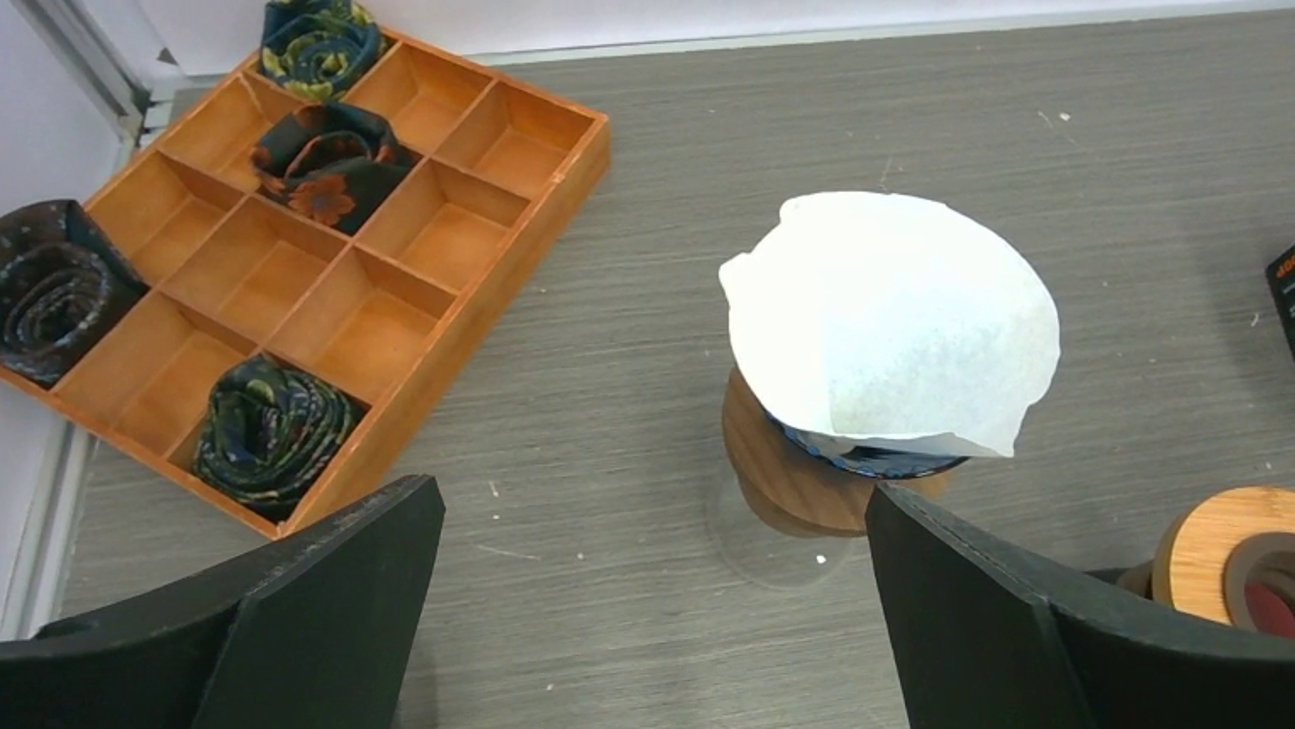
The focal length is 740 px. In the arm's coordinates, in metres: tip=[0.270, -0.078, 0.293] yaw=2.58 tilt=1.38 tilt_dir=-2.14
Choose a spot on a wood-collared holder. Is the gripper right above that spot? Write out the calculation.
Wood-collared holder: pixel (783, 490)
Spot straight below the gripper: (641, 694)
Error right in the image ≈ 0.056 m
Error up in the image ≈ 0.056 m
Image right, in the arm's axes = (cos(yaw), sin(yaw)) = (cos(2.58), sin(2.58)) = (-0.846, 0.533)
Image up, in the arm's axes = (-sin(yaw), cos(yaw)) = (-0.533, -0.846)
Move = error right × image right + error up × image up = 0.056 × (-0.846, 0.533) + 0.056 × (-0.533, -0.846) = (-0.077, -0.018) m
New position = tip + move = (0.270, -0.078) + (-0.077, -0.018) = (0.193, -0.096) m
Distance to move = √((-0.077)² + (-0.018)²) = 0.079 m
Lined up (within 0.02 m)? 0.079 ≥ 0.02, so no
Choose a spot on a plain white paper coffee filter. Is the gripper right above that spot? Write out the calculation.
Plain white paper coffee filter: pixel (892, 309)
Spot straight below the gripper: (641, 694)
Error right in the image ≈ 0.094 m
Error up in the image ≈ 0.112 m
Image right, in the arm's axes = (cos(yaw), sin(yaw)) = (cos(2.58), sin(2.58)) = (-0.846, 0.533)
Image up, in the arm's axes = (-sin(yaw), cos(yaw)) = (-0.533, -0.846)
Move = error right × image right + error up × image up = 0.094 × (-0.846, 0.533) + 0.112 × (-0.533, -0.846) = (-0.139, -0.045) m
New position = tip + move = (0.270, -0.078) + (-0.139, -0.045) = (0.131, -0.123) m
Distance to move = √((-0.139)² + (-0.045)²) = 0.146 m
Lined up (within 0.02 m)? 0.146 ≥ 0.02, so no
